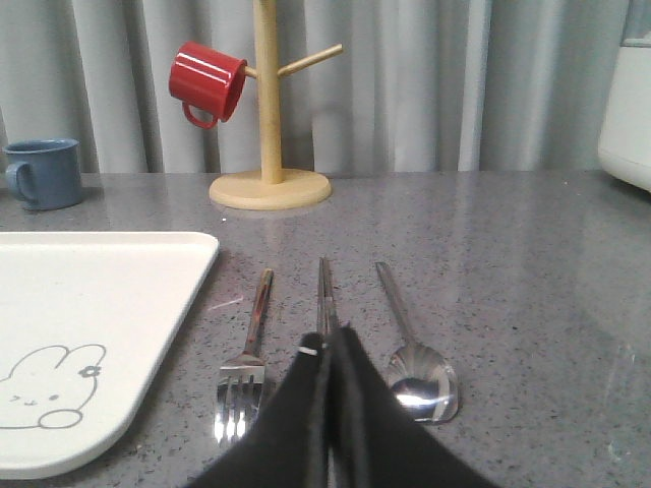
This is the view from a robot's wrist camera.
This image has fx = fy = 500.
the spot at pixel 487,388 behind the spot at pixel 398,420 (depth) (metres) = 0.191
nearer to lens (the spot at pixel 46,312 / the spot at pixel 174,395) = spot at pixel 174,395
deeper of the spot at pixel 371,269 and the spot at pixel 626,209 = spot at pixel 626,209
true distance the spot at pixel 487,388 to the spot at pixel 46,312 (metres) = 0.287
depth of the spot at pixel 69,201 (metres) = 0.578
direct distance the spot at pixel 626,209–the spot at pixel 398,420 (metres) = 0.570
